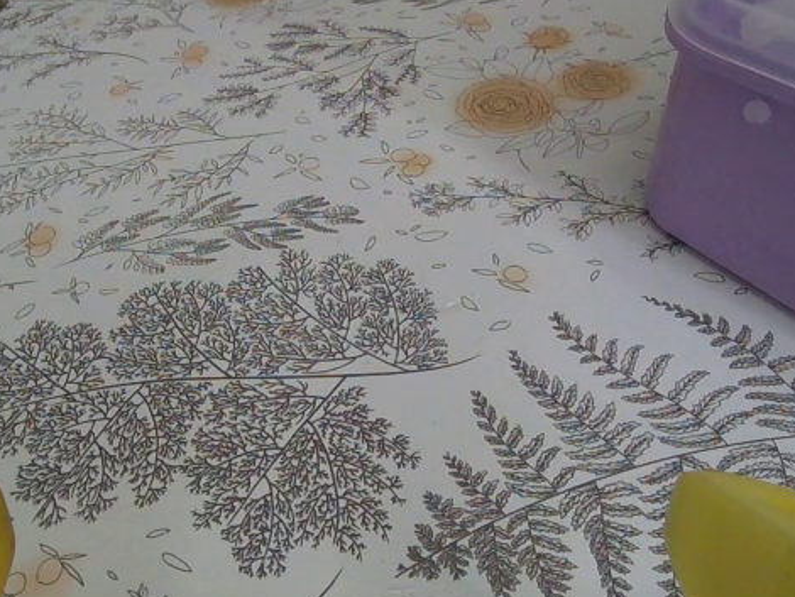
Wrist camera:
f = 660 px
Q: Picture-wise, is the box at [753, 183] up or down from the lid at [768, 2]?
A: down
Q: Left or right: which lateral move takes the gripper away from the box at [753, 183]?
A: left
Q: which way to slide the lid at [768, 2] so it lines up with the gripper, left or right in the photo?
A: left
Q: i'm wondering: would 10 inches forward leave the fingertips short of the box at [753, 183]? Write 1 for yes and 0 for no.
A: 0
Q: With a forward move of 3 inches, do the fingertips end up beyond where they'd be level with the lid at [768, 2]? Write 1 for yes and 0 for no.
A: 0
